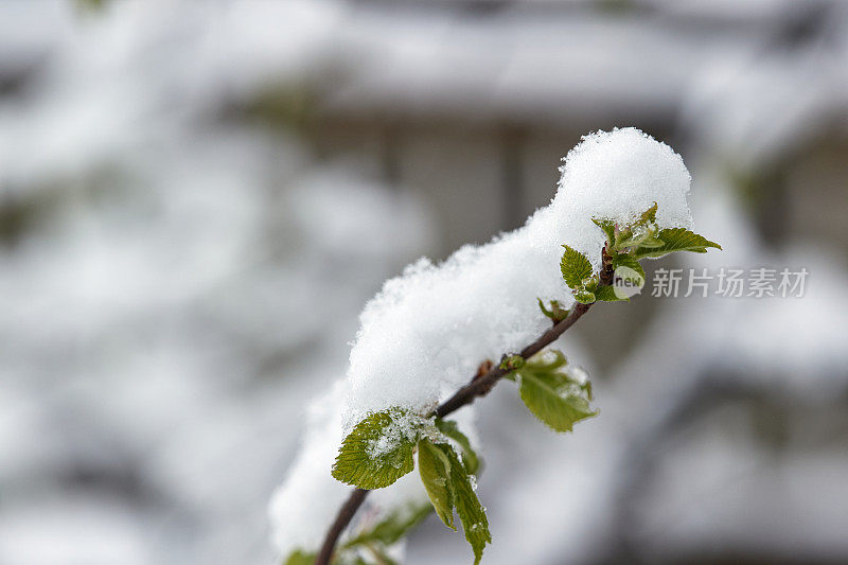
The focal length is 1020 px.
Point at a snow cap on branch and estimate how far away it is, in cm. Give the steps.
Position in the image: (504, 278)
Edge pixels: (345, 415), (669, 147)
Apparent size = √((669 − 345)² + (415 − 147)²) = 420 px
Actual size ≈ 10.1 cm
Depth = focal length × actual size ÷ apparent size = 1020 × 10.1 ÷ 420 = 24.5 cm
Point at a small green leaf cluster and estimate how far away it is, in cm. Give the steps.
Position in the image: (624, 255)
Edge pixels: (540, 300), (688, 230)
Apparent size = √((688 − 540)² + (300 − 230)²) = 164 px
Actual size ≈ 3.5 cm
Depth = focal length × actual size ÷ apparent size = 1020 × 3.5 ÷ 164 = 21.8 cm
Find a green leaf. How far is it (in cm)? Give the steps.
Position in the image: (469, 507)
Edge pixels: (448, 445), (479, 562)
Apparent size = √((479 − 448)² + (562 − 445)²) = 121 px
Actual size ≈ 2.7 cm
Depth = focal length × actual size ÷ apparent size = 1020 × 2.7 ÷ 121 = 22.8 cm
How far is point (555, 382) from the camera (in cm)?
24.9
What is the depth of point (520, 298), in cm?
24.9
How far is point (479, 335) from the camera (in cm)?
25.2
